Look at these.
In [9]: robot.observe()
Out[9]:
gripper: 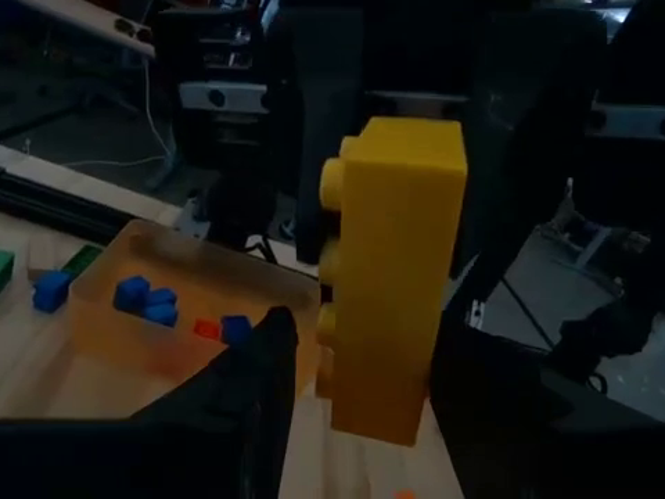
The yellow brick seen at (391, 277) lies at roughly 8 centimetres from the camera.
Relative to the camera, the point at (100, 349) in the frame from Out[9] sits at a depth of 43 centimetres.
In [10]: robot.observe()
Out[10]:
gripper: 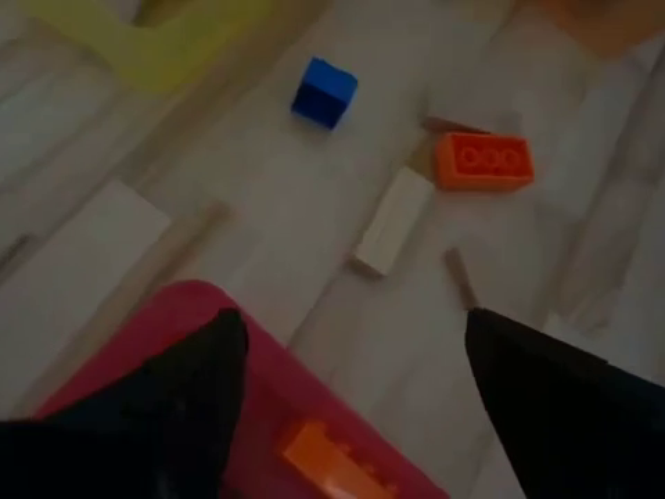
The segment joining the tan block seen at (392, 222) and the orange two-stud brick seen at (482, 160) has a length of 8 centimetres.
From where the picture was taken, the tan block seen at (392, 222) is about 28 centimetres away.
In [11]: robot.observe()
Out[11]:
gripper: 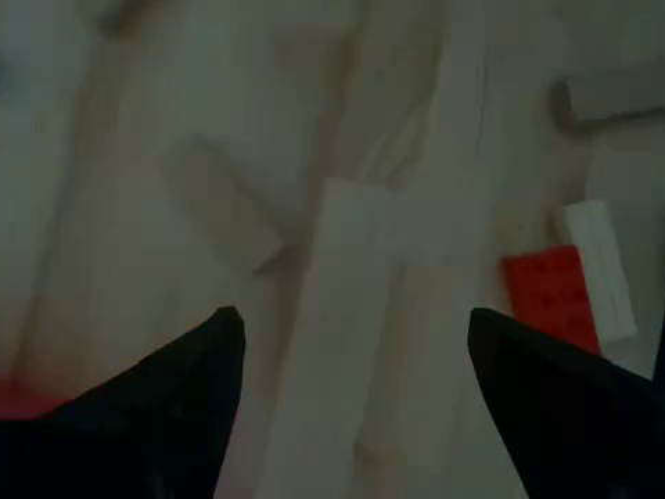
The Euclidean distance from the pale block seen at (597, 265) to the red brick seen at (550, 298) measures 3 centimetres.
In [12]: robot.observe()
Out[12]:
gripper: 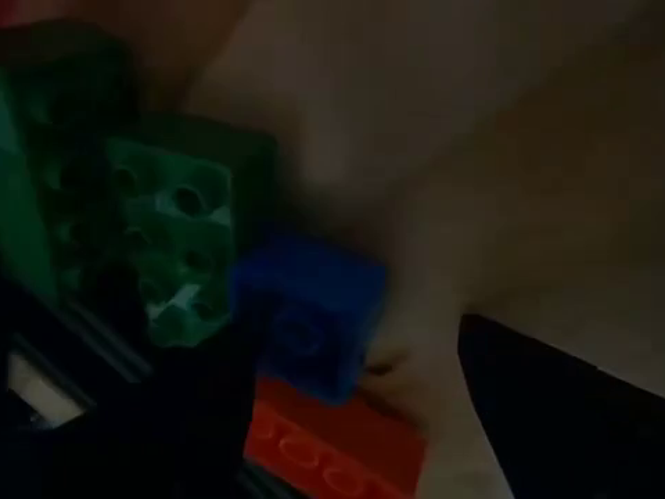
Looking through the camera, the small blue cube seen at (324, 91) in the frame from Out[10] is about 27 centimetres away.
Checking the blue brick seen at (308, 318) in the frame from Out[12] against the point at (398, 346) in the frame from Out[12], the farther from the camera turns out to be the point at (398, 346) in the frame from Out[12].
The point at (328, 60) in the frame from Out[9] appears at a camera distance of 12 centimetres.
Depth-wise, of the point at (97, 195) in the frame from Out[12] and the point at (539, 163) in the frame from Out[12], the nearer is the point at (539, 163) in the frame from Out[12].
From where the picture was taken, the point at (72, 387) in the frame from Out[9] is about 40 centimetres away.
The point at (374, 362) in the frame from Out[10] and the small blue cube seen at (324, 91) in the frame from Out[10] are 16 centimetres apart.
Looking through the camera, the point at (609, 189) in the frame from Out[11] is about 25 centimetres away.
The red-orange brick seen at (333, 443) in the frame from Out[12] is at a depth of 13 centimetres.
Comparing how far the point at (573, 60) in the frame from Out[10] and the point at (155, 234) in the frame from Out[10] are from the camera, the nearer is the point at (155, 234) in the frame from Out[10].
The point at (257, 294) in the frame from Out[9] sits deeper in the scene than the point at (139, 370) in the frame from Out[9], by 17 centimetres.
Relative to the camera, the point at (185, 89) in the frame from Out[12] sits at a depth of 11 centimetres.
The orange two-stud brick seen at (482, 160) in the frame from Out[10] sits 30 centimetres from the camera.
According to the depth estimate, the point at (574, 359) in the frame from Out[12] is 8 centimetres from the camera.
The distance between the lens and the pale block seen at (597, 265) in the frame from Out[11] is 23 centimetres.
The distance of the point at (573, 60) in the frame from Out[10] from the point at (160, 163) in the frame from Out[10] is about 35 centimetres.
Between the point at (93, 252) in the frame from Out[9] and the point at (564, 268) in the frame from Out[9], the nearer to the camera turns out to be the point at (93, 252) in the frame from Out[9].
